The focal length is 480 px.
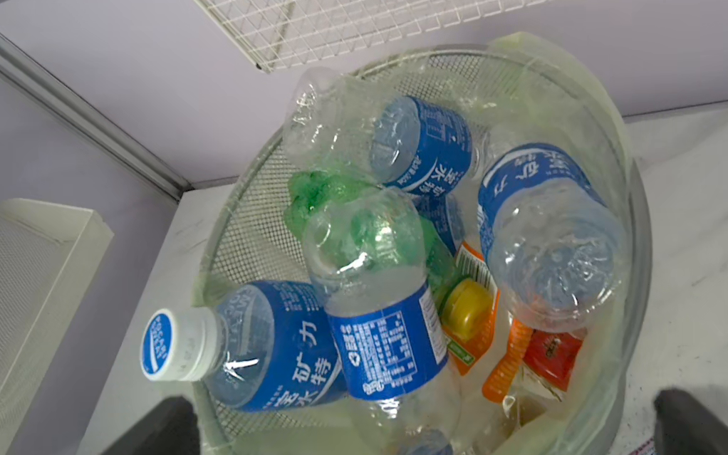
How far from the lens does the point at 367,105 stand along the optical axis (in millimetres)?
347

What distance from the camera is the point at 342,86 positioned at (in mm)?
343

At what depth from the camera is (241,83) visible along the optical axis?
63.1 centimetres

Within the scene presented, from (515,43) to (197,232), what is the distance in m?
0.63

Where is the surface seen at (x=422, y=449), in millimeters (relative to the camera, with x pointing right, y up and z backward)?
(30, -95, -243)

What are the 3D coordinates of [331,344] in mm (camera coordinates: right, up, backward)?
(-16, -57, -282)

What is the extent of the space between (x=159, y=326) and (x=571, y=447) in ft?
0.61

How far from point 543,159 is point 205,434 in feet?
0.69

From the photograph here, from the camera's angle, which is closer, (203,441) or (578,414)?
(578,414)

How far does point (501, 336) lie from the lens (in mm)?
286

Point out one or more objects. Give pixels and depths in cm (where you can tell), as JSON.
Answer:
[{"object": "green bottle", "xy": [328, 191]}, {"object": "bottles", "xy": [382, 344], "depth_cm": 24.4}]

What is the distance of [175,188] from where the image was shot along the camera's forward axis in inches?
34.81

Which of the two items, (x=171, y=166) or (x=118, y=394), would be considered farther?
(x=171, y=166)

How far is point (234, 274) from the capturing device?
13.33 inches

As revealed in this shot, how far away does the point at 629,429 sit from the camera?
41.7cm

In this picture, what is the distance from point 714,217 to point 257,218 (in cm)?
43.0

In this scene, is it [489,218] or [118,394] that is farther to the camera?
[118,394]

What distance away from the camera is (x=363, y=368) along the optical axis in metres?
0.25
